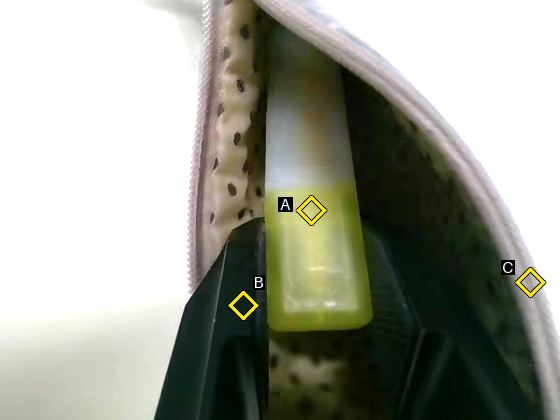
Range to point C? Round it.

0.06 meters

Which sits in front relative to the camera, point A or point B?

point B

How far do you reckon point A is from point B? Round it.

0.03 meters

